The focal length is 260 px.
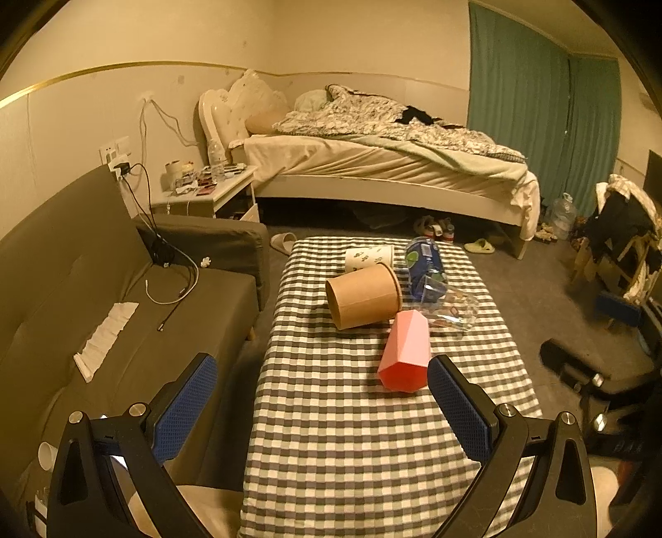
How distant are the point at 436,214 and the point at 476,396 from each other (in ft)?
5.597

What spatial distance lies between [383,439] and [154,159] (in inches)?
53.11

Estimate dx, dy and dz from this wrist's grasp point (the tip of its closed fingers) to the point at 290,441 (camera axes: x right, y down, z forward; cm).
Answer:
(-3.5, 14.3, 11.6)

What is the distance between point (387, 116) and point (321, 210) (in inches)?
33.91

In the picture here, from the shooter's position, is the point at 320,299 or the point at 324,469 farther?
the point at 320,299

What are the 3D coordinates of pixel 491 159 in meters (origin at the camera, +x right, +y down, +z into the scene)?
(0.984, -0.720, 1.102)

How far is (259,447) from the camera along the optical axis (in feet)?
0.777

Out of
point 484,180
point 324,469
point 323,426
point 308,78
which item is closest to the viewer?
point 324,469

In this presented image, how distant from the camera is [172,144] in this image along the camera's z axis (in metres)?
1.020

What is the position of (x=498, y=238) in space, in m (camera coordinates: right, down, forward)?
(1.292, -0.327, 1.514)

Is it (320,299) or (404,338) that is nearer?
(404,338)

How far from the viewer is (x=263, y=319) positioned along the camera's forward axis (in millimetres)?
1046

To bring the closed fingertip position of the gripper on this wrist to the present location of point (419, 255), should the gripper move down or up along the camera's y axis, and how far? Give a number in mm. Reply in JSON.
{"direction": "up", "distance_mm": 83}

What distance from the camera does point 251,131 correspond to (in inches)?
57.84

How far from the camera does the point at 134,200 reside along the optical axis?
0.834m

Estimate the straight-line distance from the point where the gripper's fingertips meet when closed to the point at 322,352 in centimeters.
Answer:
21.7

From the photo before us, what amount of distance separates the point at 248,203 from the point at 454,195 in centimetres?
118.9

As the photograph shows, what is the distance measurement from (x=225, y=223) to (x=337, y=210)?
3.801 ft

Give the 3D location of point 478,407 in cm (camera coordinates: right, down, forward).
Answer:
(5.4, 4.2, 6.7)

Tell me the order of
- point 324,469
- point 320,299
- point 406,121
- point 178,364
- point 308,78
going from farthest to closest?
1. point 308,78
2. point 406,121
3. point 178,364
4. point 320,299
5. point 324,469

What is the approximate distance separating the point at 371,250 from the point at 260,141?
1.260m

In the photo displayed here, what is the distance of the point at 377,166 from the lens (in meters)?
1.270

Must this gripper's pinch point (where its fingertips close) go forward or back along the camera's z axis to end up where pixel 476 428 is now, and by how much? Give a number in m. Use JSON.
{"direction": "back", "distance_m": 0.067}

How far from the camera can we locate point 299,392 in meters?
0.294

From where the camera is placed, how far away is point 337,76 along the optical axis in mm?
2041

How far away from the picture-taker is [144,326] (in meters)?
0.615

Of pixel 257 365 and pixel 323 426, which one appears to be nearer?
pixel 323 426
